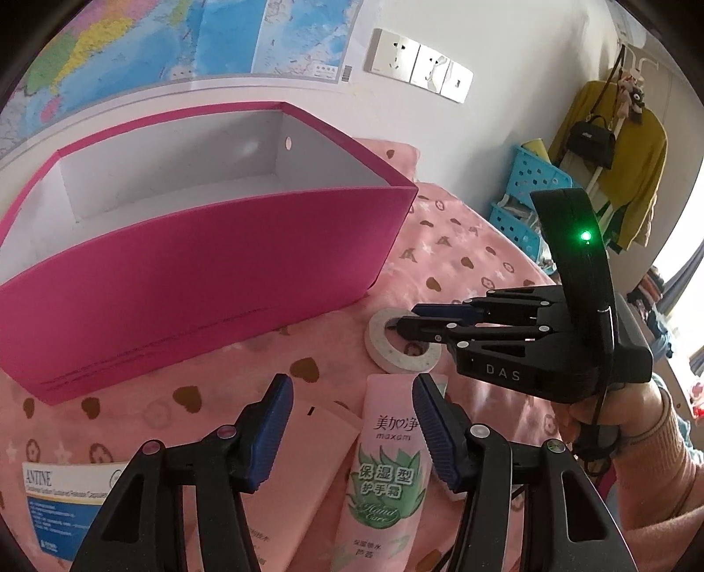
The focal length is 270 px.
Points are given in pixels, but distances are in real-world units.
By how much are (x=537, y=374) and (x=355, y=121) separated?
43.0 cm

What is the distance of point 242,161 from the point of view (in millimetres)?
286

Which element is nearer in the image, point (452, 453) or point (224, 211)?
point (452, 453)

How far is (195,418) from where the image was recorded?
5.19 inches

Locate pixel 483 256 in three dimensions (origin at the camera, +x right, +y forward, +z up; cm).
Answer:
(17.3, 32.7, 7.1)

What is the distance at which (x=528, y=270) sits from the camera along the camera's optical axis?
328 millimetres

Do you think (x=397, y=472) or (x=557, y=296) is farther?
(x=557, y=296)

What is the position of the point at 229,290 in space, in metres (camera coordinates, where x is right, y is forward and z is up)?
(-0.066, 0.132, 0.010)

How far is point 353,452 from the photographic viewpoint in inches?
5.45

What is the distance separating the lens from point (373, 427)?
139 mm

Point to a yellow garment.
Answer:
(634, 145)

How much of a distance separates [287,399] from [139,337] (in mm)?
93

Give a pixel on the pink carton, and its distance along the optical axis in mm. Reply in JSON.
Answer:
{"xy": [299, 467], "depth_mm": 120}

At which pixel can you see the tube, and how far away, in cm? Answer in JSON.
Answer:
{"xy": [387, 475], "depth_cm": 11.3}

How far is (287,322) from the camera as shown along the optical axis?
0.617 feet

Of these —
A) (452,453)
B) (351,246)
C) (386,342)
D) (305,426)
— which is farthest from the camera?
(386,342)

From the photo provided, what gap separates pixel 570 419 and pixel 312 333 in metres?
0.202

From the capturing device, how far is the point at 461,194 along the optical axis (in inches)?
25.76

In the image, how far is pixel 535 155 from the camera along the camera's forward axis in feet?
1.848

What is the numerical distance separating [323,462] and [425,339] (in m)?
0.106

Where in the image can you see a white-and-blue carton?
(62, 497)
